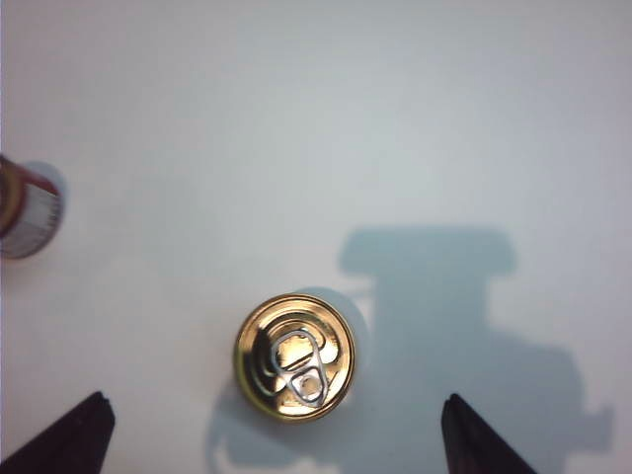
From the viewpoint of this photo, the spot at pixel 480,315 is 22.0 centimetres away.
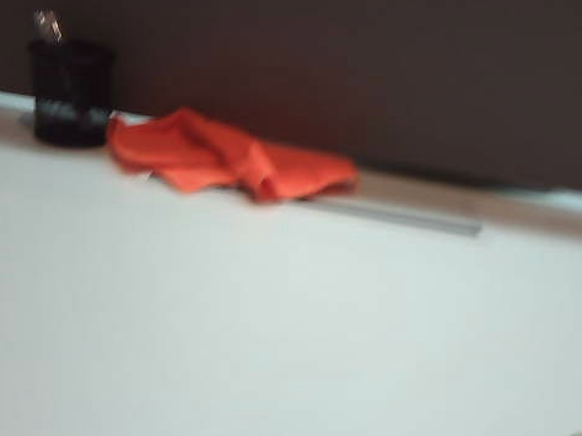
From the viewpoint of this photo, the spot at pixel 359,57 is 65.0 centimetres away.
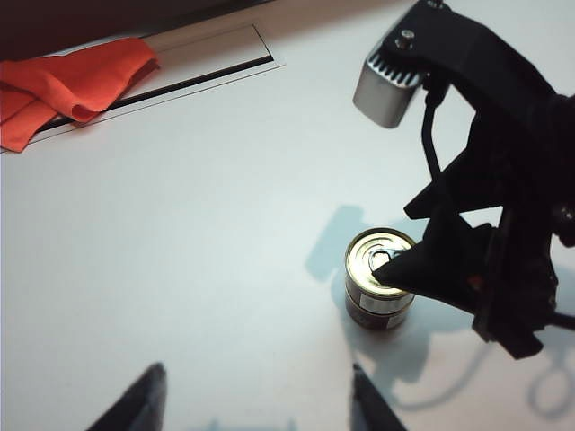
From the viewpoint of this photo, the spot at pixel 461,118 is 45.1 centimetres away.
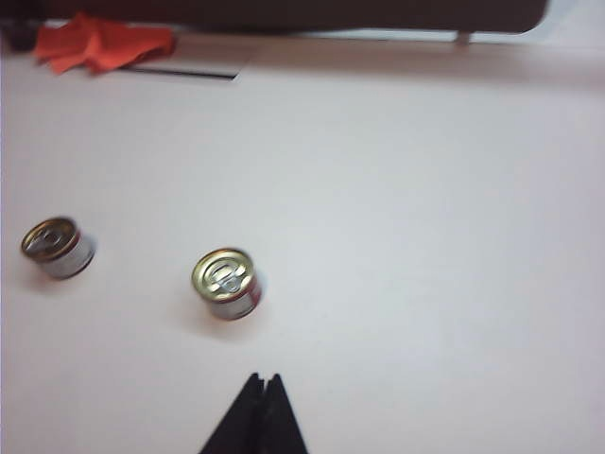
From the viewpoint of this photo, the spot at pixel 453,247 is 40.0 centimetres away.
